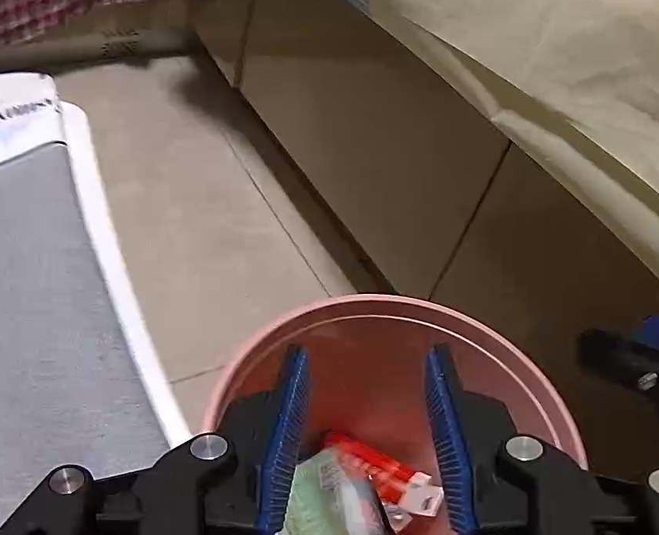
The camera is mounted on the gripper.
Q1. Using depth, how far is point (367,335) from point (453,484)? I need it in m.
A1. 0.283 meters

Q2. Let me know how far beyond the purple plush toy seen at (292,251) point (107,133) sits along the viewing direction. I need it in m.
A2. I don't see the purple plush toy anywhere in the frame.

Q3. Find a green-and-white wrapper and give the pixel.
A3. (324,525)

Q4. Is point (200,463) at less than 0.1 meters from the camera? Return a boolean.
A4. true

